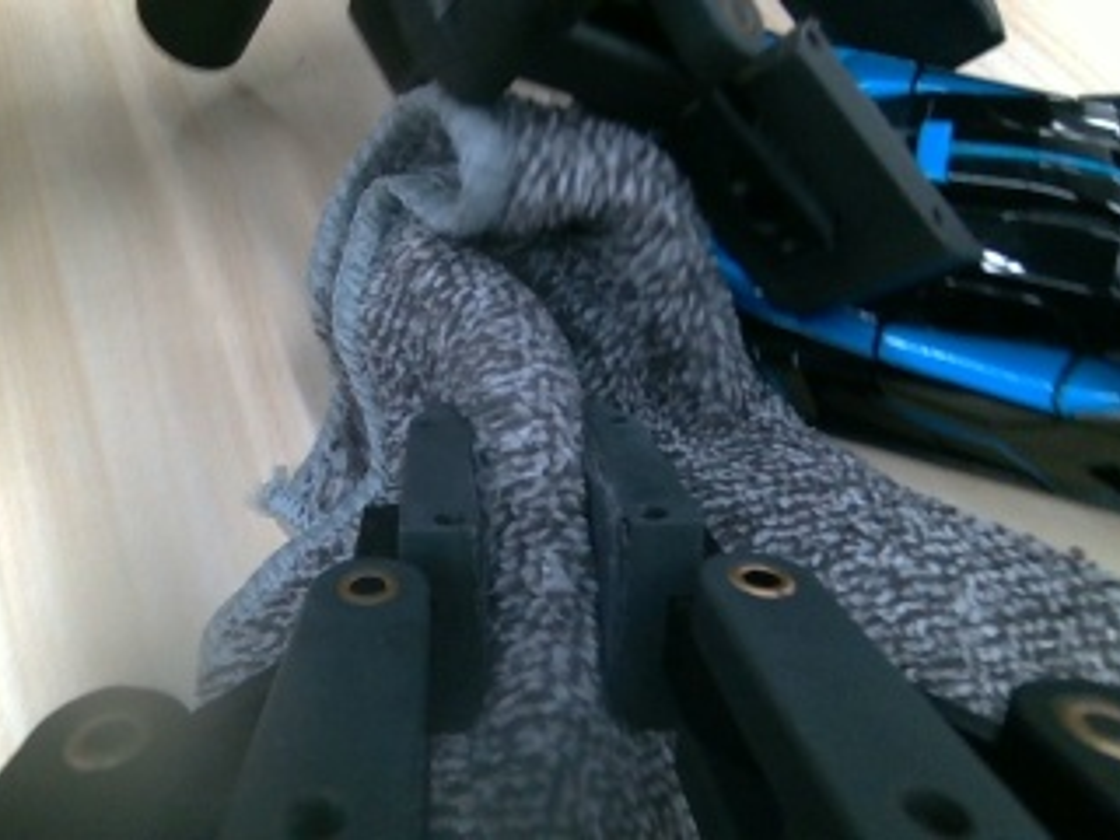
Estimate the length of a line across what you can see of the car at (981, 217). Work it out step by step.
True size ≈ 5.9 cm
Edges: (948, 458), (999, 87)
Size in pixels = √((999 - 948)² + (458 - 87)²) = 374 px
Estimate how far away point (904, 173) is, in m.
0.09
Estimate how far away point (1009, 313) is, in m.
0.10
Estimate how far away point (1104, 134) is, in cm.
11.0
